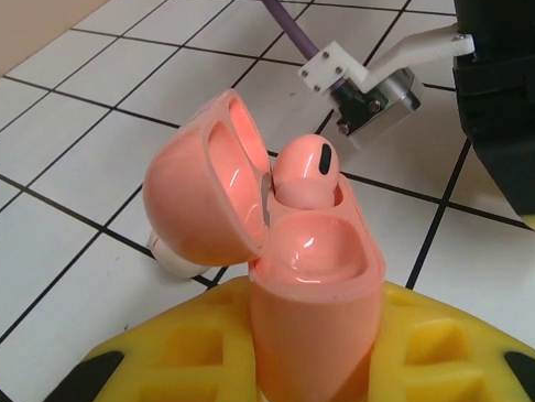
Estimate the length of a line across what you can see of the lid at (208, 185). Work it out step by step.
True size ≈ 2.2 cm
Edges: (180, 129), (246, 260)
Size in the image = √((246 − 180)² + (260 − 129)²) = 147 px
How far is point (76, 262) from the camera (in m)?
0.280
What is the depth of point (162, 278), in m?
0.258
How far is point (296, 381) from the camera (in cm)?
6.4
